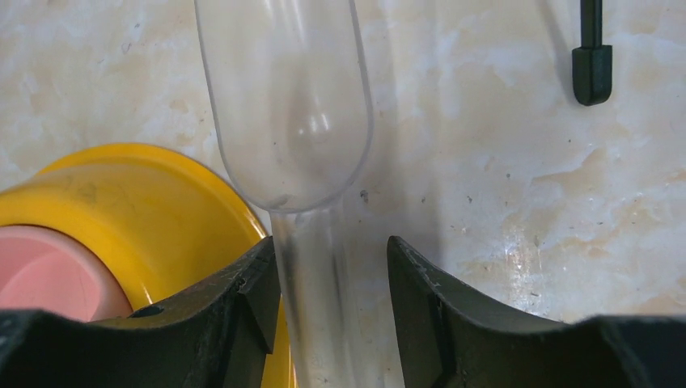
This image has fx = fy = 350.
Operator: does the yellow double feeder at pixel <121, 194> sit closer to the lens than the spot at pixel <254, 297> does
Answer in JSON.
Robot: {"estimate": false}
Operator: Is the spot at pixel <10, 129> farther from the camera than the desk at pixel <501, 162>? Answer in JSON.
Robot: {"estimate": true}
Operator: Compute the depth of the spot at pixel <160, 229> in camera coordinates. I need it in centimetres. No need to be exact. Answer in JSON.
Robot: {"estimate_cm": 14}
